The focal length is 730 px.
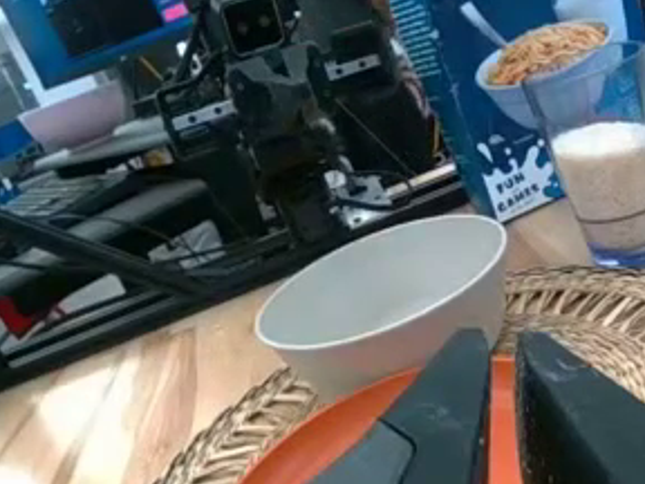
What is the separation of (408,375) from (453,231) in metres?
0.151

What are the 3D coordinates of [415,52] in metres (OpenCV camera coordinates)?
(0.084, -0.169, 0.643)

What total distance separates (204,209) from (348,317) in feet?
2.404

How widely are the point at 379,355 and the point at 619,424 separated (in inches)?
12.86

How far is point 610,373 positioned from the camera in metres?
0.395

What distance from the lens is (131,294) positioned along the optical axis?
908 mm

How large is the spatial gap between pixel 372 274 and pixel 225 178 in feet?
2.367

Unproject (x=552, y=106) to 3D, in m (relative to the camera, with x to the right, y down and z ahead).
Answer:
(0.161, -0.095, 0.490)

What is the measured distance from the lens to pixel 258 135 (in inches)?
23.86

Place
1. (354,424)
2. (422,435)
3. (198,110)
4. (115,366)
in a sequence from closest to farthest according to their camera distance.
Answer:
(422,435)
(354,424)
(198,110)
(115,366)

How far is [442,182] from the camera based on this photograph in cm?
82.7

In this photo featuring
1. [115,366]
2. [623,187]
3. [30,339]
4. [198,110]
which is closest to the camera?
[623,187]

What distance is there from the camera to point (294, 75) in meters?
0.578

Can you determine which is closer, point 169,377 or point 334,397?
point 334,397

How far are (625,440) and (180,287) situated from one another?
2.567 ft

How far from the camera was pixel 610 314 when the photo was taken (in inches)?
17.69

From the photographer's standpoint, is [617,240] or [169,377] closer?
[617,240]

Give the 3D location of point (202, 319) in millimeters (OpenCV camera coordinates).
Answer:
(-120, 80, 782)

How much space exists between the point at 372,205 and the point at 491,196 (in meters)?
0.190

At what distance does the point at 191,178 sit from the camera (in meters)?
1.279

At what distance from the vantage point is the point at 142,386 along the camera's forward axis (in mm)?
677

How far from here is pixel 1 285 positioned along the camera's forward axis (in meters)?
1.040

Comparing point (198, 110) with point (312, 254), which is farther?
point (312, 254)
